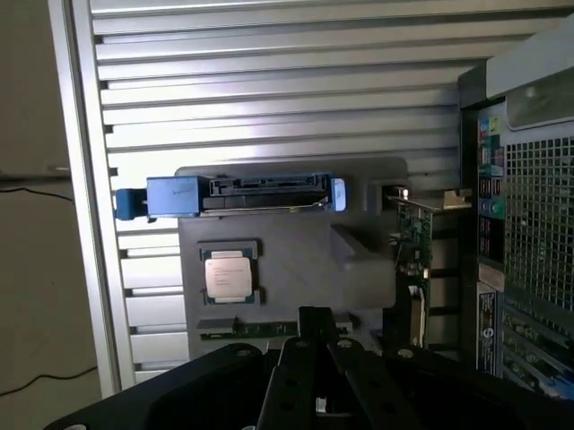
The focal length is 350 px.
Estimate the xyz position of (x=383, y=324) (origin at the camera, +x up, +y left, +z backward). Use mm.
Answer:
(-96, -88, -321)

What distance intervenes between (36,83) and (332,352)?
1.366 metres

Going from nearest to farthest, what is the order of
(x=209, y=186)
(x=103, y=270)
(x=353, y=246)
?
(x=209, y=186)
(x=353, y=246)
(x=103, y=270)

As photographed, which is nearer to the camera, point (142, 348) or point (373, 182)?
point (373, 182)

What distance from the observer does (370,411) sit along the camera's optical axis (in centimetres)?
7.3

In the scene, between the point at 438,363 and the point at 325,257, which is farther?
the point at 325,257

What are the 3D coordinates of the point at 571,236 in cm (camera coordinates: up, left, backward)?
(-1.1, -17.7, -21.7)

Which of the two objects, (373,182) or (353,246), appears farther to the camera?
(373,182)

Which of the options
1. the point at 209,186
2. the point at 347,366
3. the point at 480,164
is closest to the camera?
the point at 347,366

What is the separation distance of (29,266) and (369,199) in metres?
1.295

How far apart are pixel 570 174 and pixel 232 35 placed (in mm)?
282

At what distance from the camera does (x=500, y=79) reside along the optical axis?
25.6cm

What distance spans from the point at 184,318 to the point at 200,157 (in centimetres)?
15.9

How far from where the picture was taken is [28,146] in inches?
44.50

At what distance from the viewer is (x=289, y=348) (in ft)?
0.352

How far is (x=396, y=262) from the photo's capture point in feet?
0.977

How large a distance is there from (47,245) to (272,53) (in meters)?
1.184

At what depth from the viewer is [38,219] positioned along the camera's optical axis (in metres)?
1.160

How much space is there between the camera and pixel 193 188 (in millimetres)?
176

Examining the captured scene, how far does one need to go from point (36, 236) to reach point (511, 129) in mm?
1359

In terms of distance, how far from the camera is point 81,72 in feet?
1.067

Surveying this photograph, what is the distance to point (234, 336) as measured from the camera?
31.9 centimetres

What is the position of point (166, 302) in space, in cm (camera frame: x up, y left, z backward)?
(-8.2, 11.9, -34.7)
